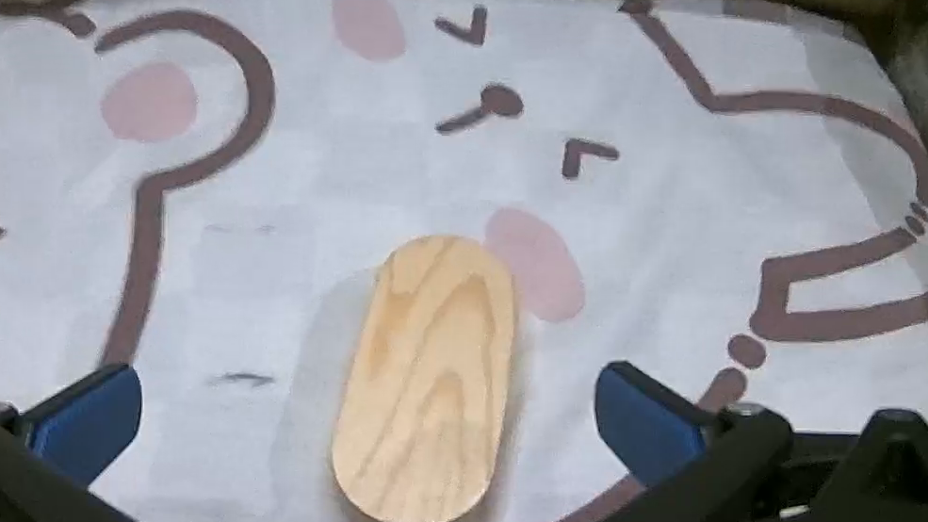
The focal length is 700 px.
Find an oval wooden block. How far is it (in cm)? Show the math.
Position in the image: (424, 389)
Edge pixels: (350, 367), (511, 407)
Span in the image = sqrt((511 - 350)^2 + (407 - 367)^2) = 166 px
Actual span: about 4.5 cm
Distance from the camera = focal length * actual span / span in the image = 700 * 4.5 / 166 = 19.0 cm
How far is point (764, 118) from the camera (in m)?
0.275
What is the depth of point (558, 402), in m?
0.203
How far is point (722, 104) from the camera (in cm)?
28.1
